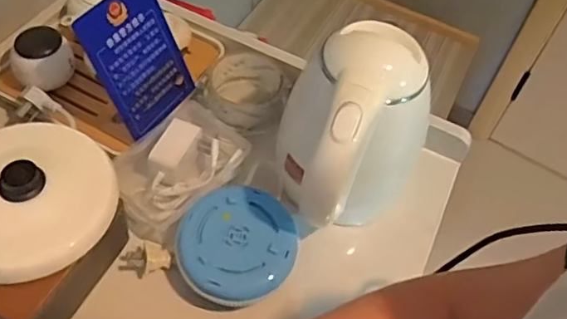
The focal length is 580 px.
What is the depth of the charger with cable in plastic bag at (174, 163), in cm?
58.8
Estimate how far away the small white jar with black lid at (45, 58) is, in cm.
62.7
